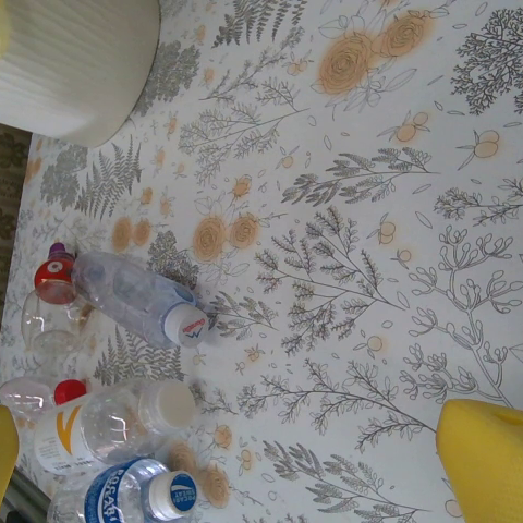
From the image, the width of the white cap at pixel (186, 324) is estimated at 3.2 centimeters.
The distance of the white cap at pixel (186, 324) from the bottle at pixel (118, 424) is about 10.4 centimeters.
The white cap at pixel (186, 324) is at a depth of 32.3 centimeters.
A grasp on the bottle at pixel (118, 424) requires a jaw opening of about 6.0 centimeters.
